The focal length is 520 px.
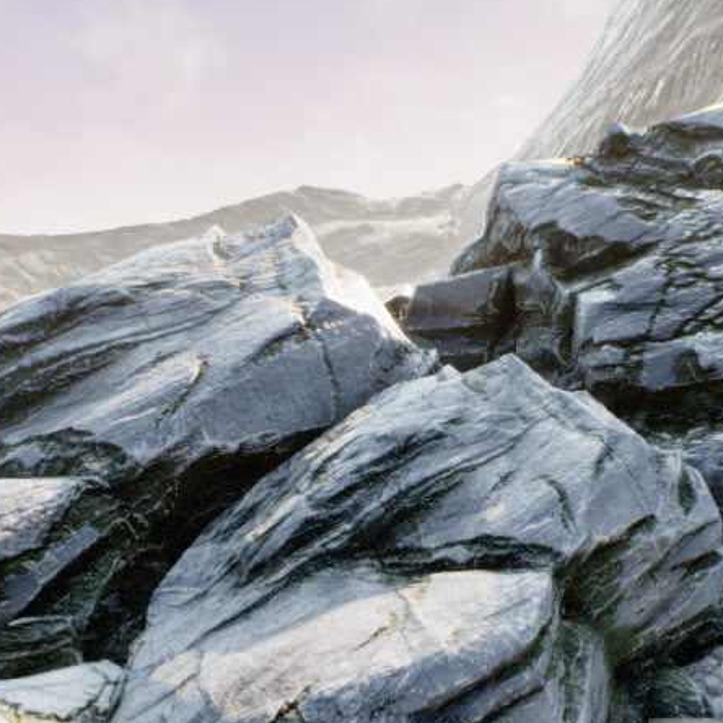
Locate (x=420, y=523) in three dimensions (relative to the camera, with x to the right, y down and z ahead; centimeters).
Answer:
(71, 191, 589)

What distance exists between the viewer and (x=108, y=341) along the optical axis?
38.2 feet

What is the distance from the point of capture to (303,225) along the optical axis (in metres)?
15.8

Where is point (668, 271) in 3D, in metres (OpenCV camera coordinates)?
(5.41, -1.57, 8.80)

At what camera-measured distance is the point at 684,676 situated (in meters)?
5.16

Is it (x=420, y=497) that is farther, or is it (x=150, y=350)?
(x=150, y=350)

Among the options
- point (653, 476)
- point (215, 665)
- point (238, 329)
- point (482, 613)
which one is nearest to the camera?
point (482, 613)

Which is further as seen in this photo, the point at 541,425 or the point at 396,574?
the point at 541,425

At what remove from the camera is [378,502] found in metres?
6.21

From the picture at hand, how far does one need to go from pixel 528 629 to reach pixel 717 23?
95.9 m

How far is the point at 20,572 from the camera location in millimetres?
6581

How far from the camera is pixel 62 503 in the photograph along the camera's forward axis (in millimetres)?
7027

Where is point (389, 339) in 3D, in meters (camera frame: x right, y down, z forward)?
(0.61, -0.39, 10.38)

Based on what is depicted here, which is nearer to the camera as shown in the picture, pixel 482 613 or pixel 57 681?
pixel 482 613

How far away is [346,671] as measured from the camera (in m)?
4.08

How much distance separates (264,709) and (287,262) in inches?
410

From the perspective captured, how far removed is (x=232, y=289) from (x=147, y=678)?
27.5ft

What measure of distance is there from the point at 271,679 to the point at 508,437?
383 centimetres

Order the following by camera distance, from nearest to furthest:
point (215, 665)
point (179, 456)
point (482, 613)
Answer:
point (482, 613) < point (215, 665) < point (179, 456)

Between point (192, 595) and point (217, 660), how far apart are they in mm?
1965

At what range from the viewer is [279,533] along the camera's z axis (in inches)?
259

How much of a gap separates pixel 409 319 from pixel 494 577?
10153mm

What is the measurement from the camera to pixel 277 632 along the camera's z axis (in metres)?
5.15
